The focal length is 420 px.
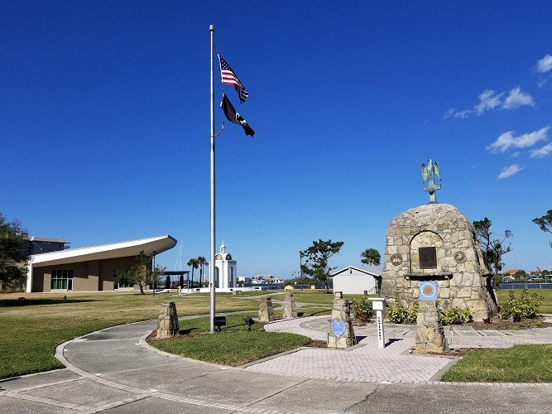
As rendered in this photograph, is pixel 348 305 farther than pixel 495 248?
No

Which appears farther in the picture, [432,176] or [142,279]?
[142,279]

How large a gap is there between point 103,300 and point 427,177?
32.5 metres

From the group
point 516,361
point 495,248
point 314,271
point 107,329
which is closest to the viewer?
point 516,361

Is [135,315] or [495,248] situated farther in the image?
[495,248]

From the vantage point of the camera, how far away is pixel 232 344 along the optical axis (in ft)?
40.7

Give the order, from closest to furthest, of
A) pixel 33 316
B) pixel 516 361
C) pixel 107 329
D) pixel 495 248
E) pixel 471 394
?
pixel 471 394
pixel 516 361
pixel 107 329
pixel 33 316
pixel 495 248

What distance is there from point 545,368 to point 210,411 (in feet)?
22.6

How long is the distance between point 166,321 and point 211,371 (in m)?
5.92

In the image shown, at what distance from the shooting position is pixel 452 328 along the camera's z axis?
52.3ft

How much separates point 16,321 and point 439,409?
71.0 ft

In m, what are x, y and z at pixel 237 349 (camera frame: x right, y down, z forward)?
(-1.05, 3.94, 11.64)

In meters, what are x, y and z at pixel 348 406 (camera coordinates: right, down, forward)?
(1.17, 3.21, 6.82)

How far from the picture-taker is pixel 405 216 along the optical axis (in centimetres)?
2021

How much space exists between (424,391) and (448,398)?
1.82 feet

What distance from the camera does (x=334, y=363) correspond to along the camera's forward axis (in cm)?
1029

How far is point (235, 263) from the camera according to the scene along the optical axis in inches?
3043

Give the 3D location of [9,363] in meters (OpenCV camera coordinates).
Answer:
(-6.59, 3.86, 10.38)

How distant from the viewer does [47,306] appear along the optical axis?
32.7 metres

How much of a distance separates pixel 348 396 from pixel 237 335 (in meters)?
7.53

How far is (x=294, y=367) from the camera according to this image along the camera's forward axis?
994cm

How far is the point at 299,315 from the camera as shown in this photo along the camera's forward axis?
23593 millimetres

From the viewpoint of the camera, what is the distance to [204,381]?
8.63 meters
